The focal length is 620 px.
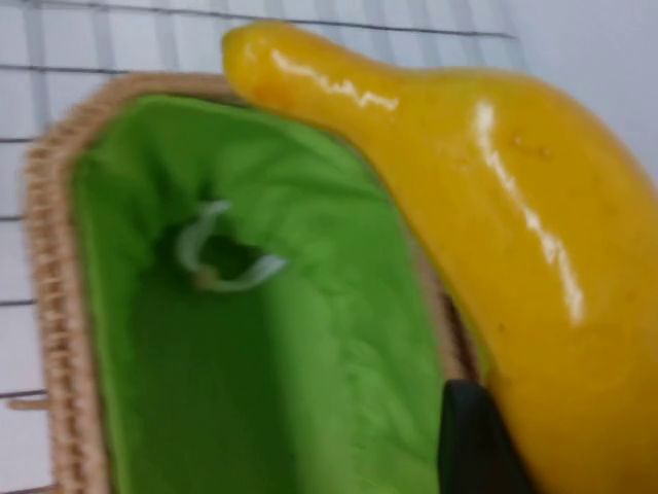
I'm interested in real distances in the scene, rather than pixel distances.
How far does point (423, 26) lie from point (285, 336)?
0.295 m

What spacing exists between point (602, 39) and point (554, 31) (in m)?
0.056

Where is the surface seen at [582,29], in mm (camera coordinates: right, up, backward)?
(207, 187, -509)

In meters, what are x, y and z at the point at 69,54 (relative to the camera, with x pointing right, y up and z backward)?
(-0.173, 0.138, -0.422)

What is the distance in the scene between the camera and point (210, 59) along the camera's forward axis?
451 millimetres

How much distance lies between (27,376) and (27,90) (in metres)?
0.186

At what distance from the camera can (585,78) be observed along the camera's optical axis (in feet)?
1.693

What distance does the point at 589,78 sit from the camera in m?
0.512

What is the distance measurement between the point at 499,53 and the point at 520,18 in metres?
0.050

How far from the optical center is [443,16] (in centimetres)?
52.6

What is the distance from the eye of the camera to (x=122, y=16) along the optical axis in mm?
442

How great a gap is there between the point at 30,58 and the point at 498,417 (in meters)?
0.416

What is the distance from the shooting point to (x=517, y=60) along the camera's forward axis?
1.752 feet

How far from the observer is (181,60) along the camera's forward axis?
0.445 m

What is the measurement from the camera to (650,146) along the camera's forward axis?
18.43 inches

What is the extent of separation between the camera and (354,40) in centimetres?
49.1

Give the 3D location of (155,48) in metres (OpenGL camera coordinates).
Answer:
(-0.120, 0.149, -0.442)

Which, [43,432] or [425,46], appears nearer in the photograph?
[43,432]

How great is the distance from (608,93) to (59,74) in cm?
40.7
